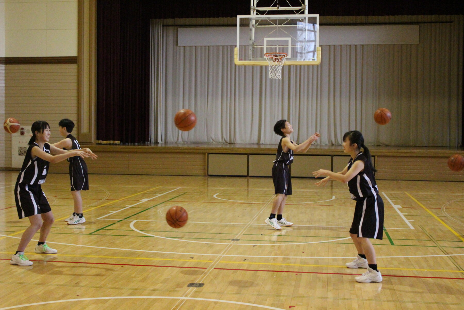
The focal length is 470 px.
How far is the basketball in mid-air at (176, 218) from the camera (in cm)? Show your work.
Edge pixels: (165, 217), (188, 217)
True size ≈ 23.9 cm
Size in pixels = 188 - 165 = 23 px
Distance = focal length × true size / size in pixels = 470 × 23.9 / 23 = 488.4 cm
